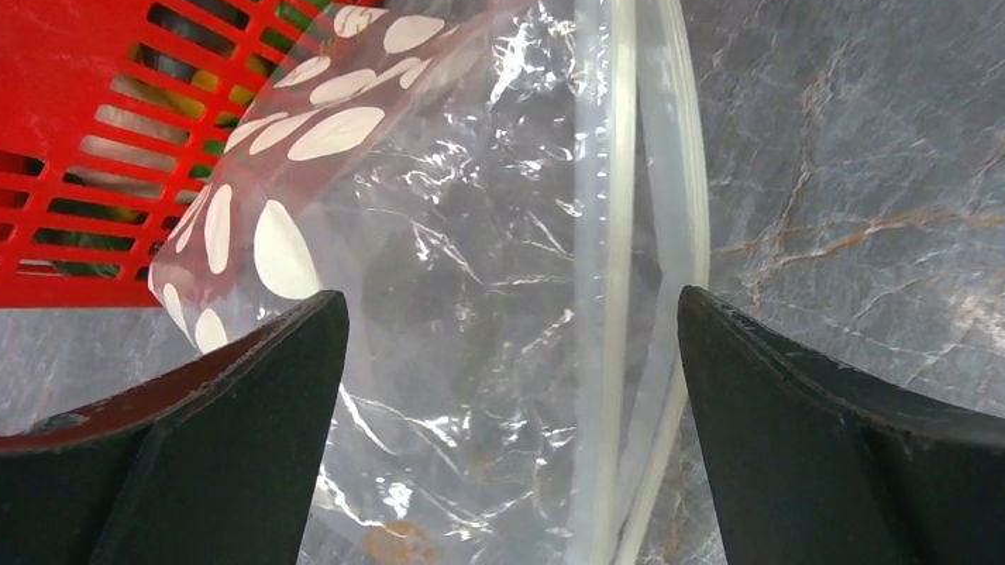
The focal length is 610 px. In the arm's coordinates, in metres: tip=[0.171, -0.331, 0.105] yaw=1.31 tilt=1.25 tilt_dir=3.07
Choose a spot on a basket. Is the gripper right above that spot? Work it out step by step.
Basket: pixel (116, 4)
Going straight down, the gripper lands at: (638, 347)
Gap right in the picture ≈ -0.160 m
Gap up in the picture ≈ 0.132 m
Picture right, in the arm's axes = (cos(yaw), sin(yaw)) = (cos(1.31), sin(1.31)) = (0.258, 0.966)
Picture up, in the arm's axes = (-sin(yaw), cos(yaw)) = (-0.966, 0.258)
Move = gap right * picture right + gap up * picture up = -0.160 * (0.258, 0.966) + 0.132 * (-0.966, 0.258) = (-0.169, -0.121) m
New position = tip + move = (0.171, -0.331) + (-0.169, -0.121) = (0.002, -0.452) m
Distance to move = sqrt((-0.169)^2 + (-0.121)^2) = 0.208 m
Lined up (within 0.02 m)? 0.208 >= 0.02, so no
